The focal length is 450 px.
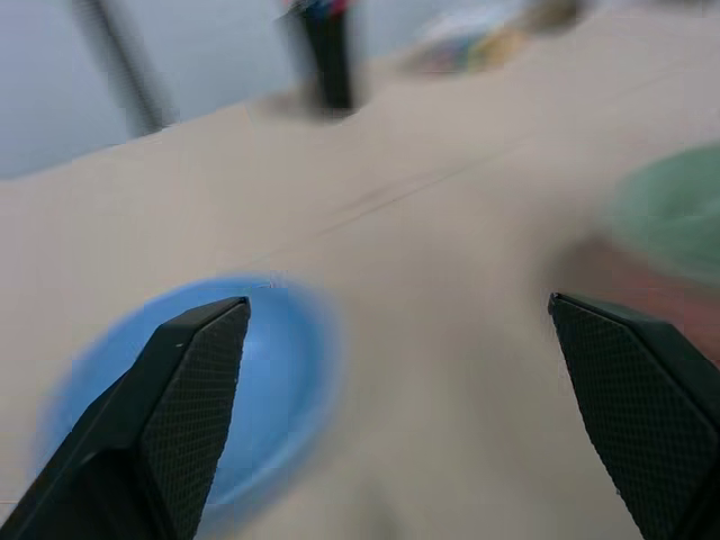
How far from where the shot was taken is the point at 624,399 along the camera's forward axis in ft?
0.248

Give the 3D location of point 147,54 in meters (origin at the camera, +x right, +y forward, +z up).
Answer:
(-0.381, 0.794, 0.397)

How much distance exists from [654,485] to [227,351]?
77 millimetres

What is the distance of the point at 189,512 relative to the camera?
6.9 centimetres

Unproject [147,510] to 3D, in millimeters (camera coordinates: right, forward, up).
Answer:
(-29, 61, -32)

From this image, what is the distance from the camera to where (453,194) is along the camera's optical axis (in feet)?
1.305

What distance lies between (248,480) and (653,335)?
0.174 meters

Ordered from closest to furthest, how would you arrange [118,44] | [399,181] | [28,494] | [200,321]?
[28,494], [200,321], [399,181], [118,44]

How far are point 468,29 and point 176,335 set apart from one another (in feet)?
2.209

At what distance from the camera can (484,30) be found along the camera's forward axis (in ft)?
1.961

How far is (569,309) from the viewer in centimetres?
9.4

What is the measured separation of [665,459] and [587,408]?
2.3cm

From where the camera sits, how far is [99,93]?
30.82 inches

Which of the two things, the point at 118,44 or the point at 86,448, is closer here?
the point at 86,448

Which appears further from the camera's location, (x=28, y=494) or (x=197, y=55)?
(x=197, y=55)

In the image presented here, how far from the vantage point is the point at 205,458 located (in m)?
0.075

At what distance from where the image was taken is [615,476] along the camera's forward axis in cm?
7.8

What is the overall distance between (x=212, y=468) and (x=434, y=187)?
367mm

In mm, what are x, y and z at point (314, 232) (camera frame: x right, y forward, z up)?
(-39, 391, 37)

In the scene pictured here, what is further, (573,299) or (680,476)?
(573,299)

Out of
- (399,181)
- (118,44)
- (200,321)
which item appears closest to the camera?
(200,321)

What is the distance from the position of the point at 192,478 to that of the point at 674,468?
0.072 meters

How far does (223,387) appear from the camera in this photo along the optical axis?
85mm
